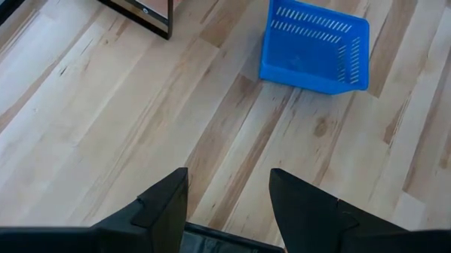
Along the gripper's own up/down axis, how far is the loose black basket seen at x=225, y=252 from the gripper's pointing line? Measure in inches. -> Down: 7.4 in.
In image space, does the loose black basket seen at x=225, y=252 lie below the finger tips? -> Yes.
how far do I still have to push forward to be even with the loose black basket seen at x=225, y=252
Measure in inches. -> 5.7 in.
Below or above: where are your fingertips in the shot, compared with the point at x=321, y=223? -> Above.
